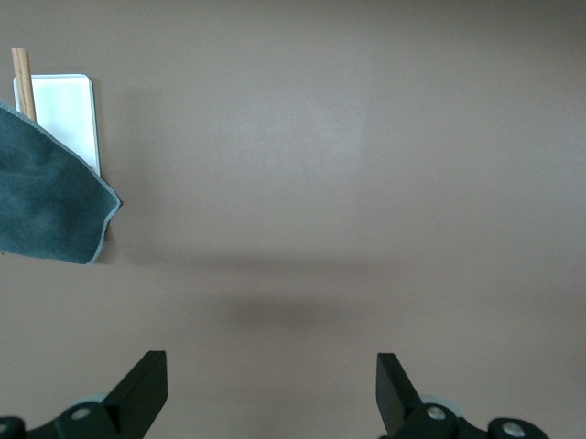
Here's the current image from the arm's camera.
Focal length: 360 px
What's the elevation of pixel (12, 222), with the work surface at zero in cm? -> roughly 12.3 centimetres
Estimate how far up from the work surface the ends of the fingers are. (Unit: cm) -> roughly 37.2 centimetres
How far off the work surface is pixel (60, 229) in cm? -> roughly 8.5 centimetres
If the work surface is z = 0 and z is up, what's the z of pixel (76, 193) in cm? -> roughly 6.2 centimetres
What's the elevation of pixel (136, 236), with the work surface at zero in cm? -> roughly 0.0 centimetres
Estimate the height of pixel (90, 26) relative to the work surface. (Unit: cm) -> roughly 0.0 centimetres
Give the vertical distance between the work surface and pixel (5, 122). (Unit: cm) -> roughly 11.8 centimetres
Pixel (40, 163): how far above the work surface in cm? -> roughly 9.8 centimetres
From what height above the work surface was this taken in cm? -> roughly 52.8 centimetres
